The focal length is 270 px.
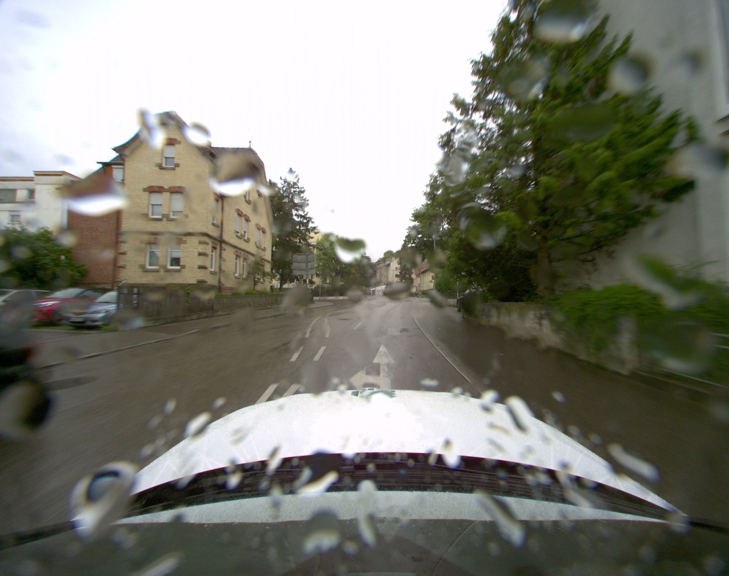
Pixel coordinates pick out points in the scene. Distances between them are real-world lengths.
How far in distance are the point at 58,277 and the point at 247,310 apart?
9577 millimetres

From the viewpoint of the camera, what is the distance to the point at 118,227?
53.0 feet

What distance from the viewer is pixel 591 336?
4.94 metres

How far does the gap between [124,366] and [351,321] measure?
8.82 m

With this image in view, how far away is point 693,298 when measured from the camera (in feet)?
14.2

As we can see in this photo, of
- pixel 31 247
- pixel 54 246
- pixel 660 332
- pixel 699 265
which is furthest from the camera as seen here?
pixel 54 246

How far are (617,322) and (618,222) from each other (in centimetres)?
306

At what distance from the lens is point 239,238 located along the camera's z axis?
67.4 ft

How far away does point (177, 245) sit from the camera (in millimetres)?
16341

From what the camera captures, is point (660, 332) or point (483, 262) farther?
point (483, 262)

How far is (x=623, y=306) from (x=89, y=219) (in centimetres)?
2405

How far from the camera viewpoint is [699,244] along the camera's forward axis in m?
4.78

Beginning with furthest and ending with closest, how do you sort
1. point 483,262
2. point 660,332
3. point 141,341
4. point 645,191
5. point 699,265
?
point 483,262, point 141,341, point 645,191, point 699,265, point 660,332

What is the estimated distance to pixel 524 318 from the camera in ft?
24.7

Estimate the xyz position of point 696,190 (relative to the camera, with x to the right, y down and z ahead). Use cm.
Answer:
(577, -167, 482)

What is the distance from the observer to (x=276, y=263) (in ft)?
99.6

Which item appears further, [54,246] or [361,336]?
[54,246]

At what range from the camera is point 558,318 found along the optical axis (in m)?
5.73

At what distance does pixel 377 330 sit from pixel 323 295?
3545 cm

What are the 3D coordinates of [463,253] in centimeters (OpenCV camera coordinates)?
(352, -122, 1017)

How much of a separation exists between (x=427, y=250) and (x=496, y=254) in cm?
2699

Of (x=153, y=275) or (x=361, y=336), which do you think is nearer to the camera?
(x=361, y=336)

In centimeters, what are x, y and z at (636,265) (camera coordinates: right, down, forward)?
(591, -45, 603)
